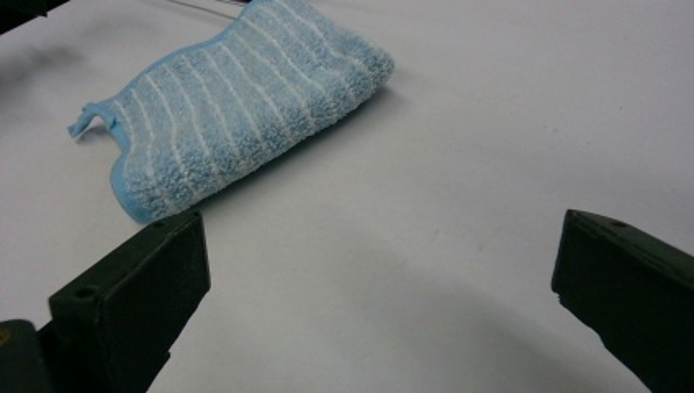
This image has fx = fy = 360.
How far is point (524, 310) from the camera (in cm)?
12.9
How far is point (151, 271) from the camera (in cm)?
6.8
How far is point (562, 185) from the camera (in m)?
0.15
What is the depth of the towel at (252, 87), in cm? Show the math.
Real size: about 15.3 cm
Endpoints: (111, 175), (345, 30)
Size in the image = sqrt((345 - 111)^2 + (175 - 30)^2) = 275 px
Distance = focal length * real size / size in the image = 360 * 15.3 / 275 = 20.0 cm
